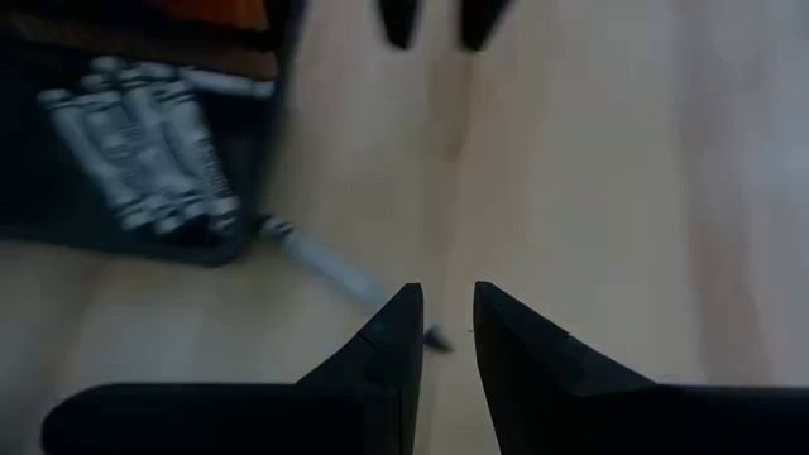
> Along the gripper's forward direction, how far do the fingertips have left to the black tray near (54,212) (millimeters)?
56
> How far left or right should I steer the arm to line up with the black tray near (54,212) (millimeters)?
left by 150
